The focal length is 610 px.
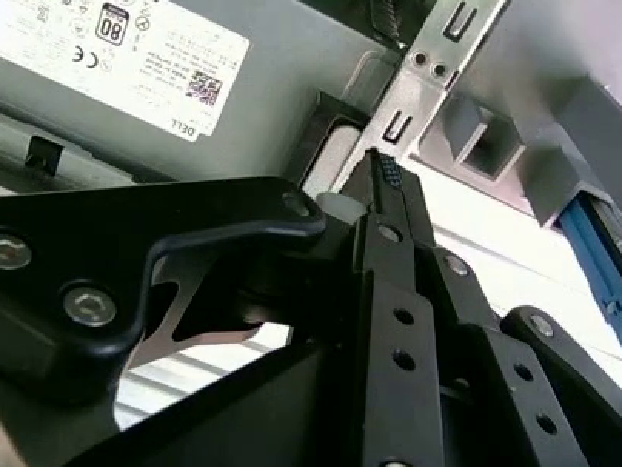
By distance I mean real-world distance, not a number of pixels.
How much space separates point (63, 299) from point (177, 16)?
0.14 m

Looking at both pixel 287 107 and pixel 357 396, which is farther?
pixel 287 107

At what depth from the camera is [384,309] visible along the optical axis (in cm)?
9.2

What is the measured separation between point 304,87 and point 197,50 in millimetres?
36

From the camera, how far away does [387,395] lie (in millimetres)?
75

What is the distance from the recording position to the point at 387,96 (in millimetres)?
190

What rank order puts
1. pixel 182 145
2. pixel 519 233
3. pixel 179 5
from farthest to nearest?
pixel 519 233 > pixel 182 145 > pixel 179 5

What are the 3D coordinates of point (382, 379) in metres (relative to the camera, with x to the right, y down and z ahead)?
(0.009, 0.019, 0.077)

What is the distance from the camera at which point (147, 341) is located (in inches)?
3.73

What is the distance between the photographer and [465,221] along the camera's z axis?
1.341ft

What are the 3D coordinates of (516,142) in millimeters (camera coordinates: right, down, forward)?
(114, -50, 332)

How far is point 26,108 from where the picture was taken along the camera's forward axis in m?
0.21

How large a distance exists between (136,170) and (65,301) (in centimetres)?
15.3

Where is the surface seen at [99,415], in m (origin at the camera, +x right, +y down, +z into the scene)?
(-0.026, 0.022, 0.075)

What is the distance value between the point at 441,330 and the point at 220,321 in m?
0.04

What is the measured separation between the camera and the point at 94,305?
7.5 centimetres

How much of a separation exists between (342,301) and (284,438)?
0.04 metres

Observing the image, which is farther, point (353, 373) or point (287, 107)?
point (287, 107)

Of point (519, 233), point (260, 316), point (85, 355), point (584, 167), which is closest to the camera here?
point (85, 355)

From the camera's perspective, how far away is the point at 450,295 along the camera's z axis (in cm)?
11.0

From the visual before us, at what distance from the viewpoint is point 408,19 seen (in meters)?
0.24

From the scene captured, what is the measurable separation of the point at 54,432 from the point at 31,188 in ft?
0.54

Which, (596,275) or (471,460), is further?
(596,275)
